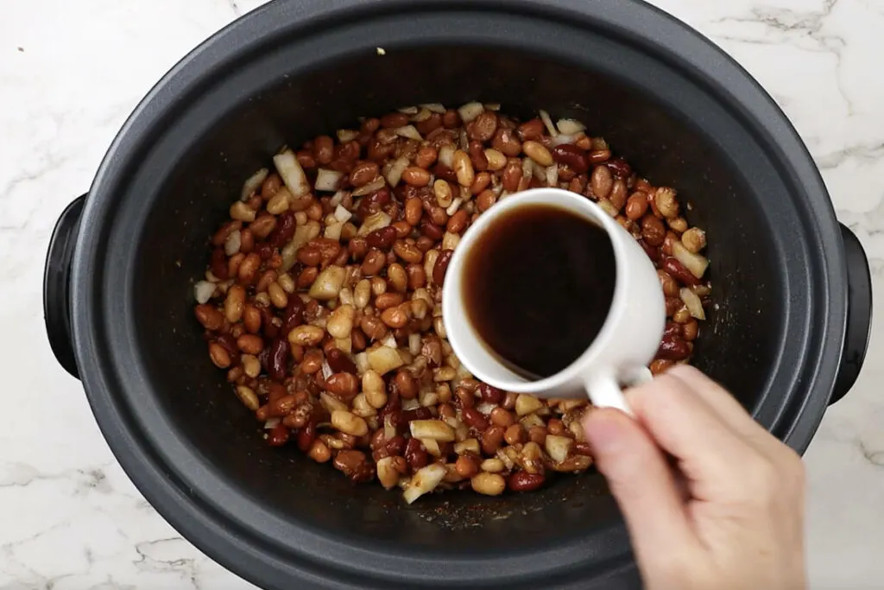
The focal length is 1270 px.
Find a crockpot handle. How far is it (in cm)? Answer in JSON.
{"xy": [61, 285], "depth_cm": 59.1}
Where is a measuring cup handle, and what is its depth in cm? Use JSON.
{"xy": [614, 390], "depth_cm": 50.9}
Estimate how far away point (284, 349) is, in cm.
66.5
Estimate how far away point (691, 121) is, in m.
0.595
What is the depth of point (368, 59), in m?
0.611
